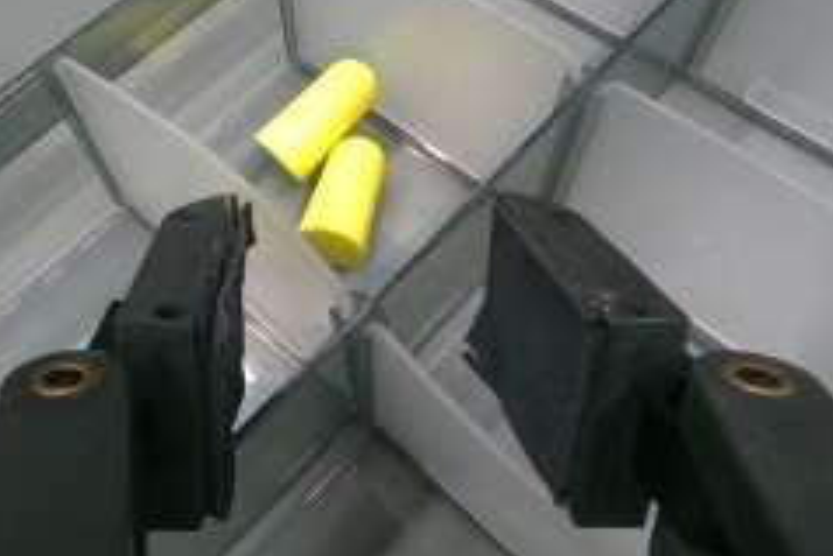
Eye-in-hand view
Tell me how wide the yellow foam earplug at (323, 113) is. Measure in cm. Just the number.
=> 1.1
